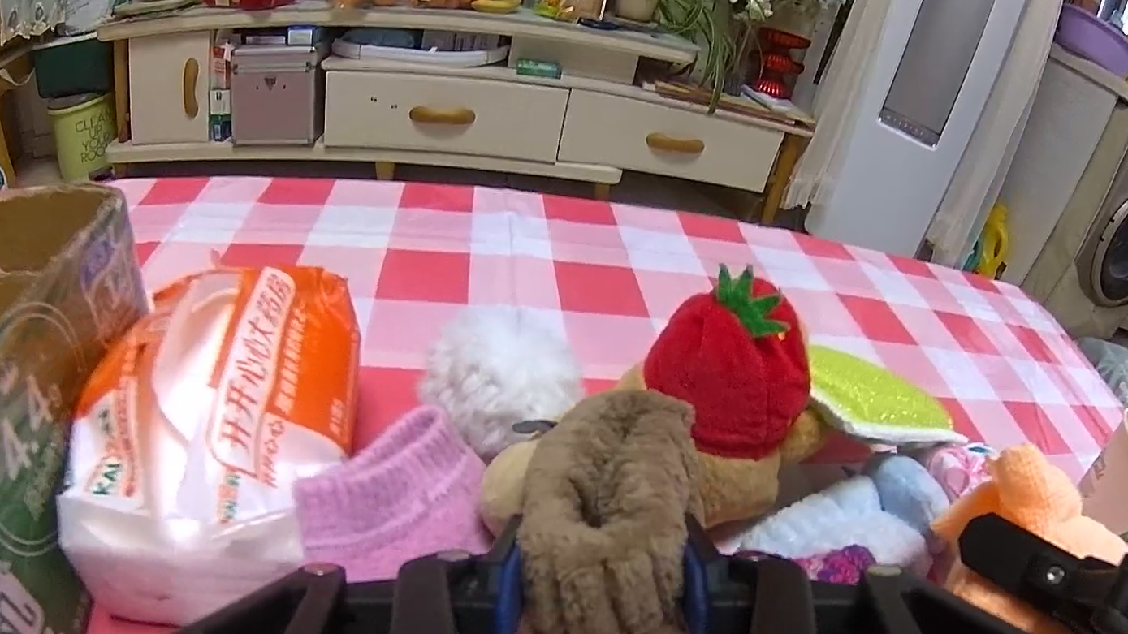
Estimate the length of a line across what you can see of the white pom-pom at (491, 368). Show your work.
Actual size: about 5.0 cm
Opposite edges: (447, 326), (544, 419)
Size in the image = sqrt((544 - 447)^2 + (419 - 326)^2) = 134 px
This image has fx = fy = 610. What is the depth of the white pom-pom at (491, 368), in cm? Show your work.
Distance from the camera = focal length * actual size / size in the image = 610 * 5.0 / 134 = 22.8 cm
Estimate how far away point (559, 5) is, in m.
1.064
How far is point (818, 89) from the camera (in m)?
1.270
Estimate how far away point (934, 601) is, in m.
0.080
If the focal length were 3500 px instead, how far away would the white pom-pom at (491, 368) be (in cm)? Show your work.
Distance from the camera = focal length * actual size / size in the image = 3500 * 5.0 / 134 = 130.6 cm
